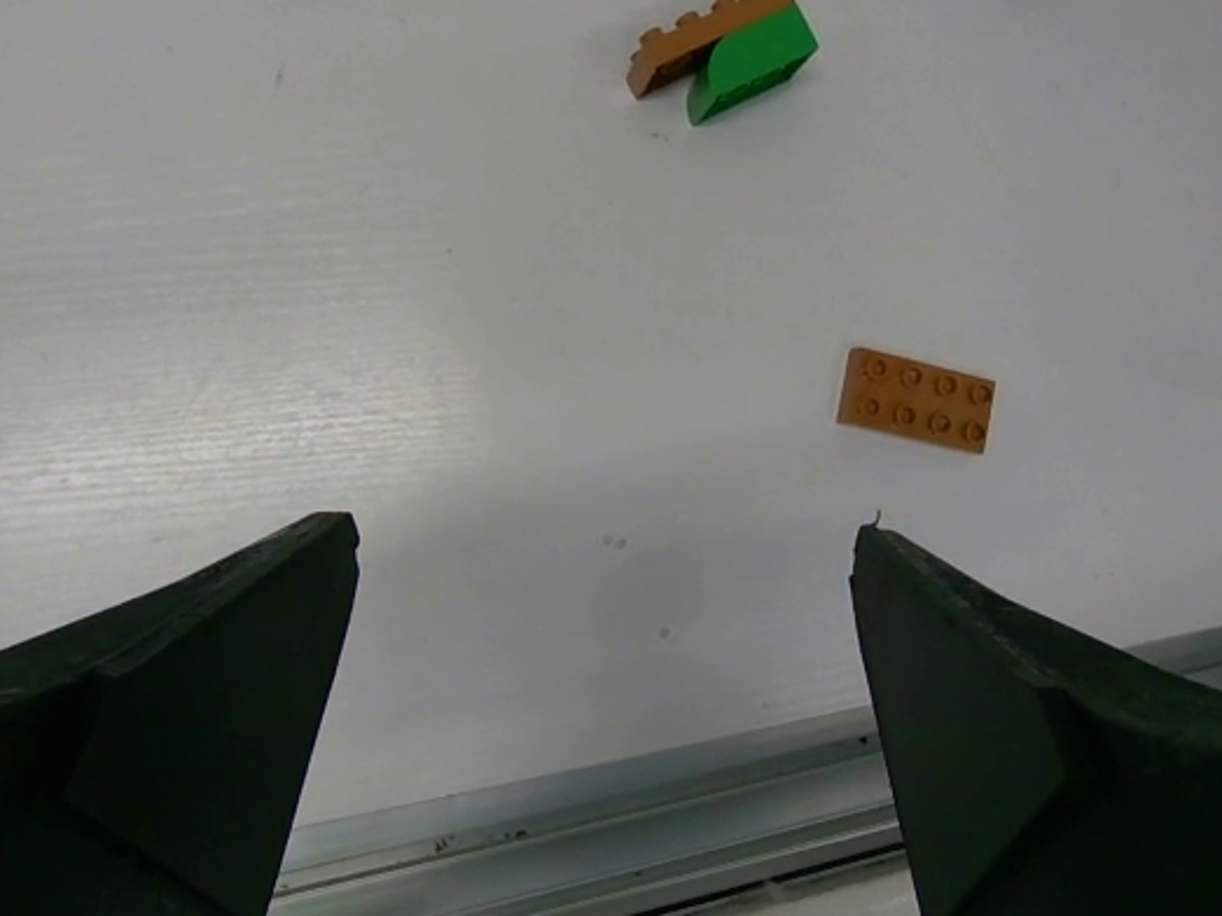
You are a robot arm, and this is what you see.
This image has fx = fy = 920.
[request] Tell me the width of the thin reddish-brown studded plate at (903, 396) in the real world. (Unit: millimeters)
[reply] 31 mm.
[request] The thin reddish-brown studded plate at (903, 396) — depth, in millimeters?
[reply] 374 mm.
